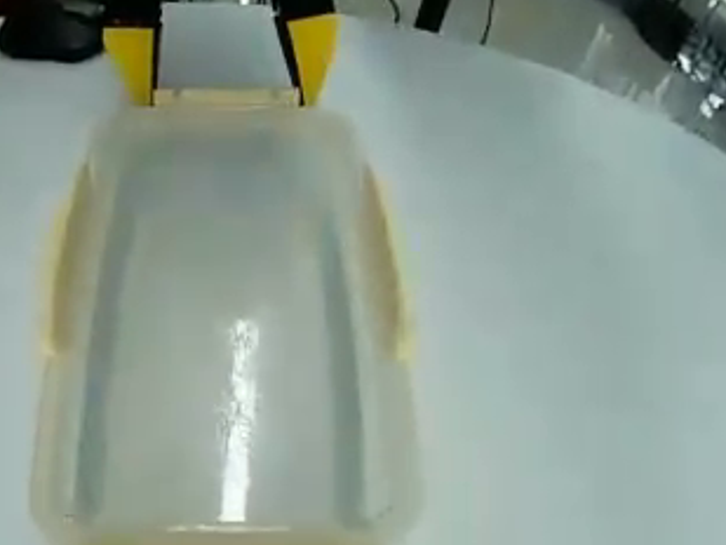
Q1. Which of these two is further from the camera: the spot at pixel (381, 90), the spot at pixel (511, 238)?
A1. The more distant is the spot at pixel (381, 90).

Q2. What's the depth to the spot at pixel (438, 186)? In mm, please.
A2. Roughly 287 mm.

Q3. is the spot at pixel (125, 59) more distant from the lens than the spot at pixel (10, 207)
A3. No

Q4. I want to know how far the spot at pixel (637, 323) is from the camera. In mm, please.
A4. The camera is 279 mm from the spot at pixel (637, 323).

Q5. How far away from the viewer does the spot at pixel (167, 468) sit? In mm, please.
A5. I'd say 140 mm.

